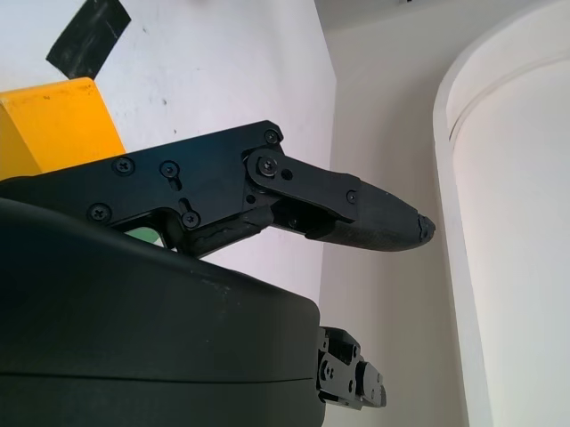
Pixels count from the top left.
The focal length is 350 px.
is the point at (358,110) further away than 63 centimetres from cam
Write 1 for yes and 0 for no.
1
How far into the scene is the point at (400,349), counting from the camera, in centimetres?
76.3 centimetres
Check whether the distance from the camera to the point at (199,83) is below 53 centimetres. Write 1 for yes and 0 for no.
1
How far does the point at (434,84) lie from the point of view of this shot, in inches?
43.0 inches
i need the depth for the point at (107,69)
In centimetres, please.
24.4 centimetres
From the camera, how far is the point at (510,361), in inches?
28.6 inches
